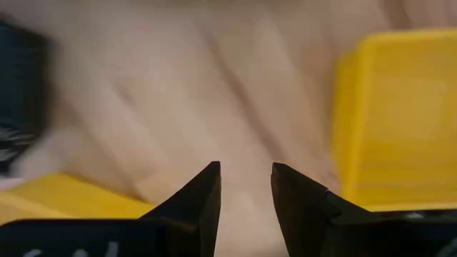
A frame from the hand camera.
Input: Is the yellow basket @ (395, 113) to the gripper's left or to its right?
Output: I'm going with right.
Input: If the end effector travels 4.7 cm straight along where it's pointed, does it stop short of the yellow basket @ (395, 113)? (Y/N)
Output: Y
